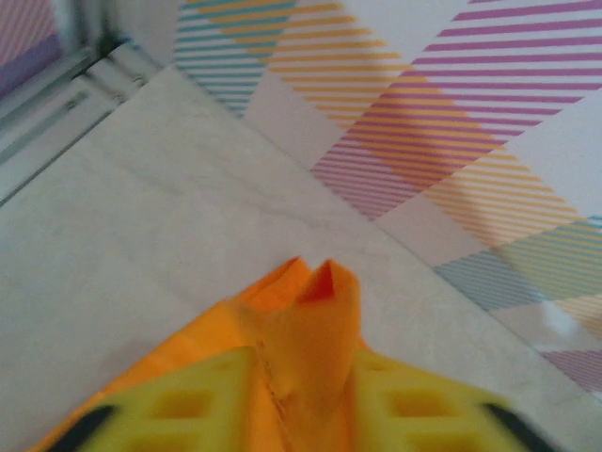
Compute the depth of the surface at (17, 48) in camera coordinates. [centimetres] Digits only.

31.7

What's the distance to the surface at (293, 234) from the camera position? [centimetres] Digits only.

36.0

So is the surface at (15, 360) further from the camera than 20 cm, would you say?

Yep.

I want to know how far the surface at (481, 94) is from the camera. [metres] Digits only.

0.240

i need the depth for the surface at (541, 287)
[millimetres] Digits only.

351

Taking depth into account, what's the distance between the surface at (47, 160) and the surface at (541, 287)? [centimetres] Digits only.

45.9

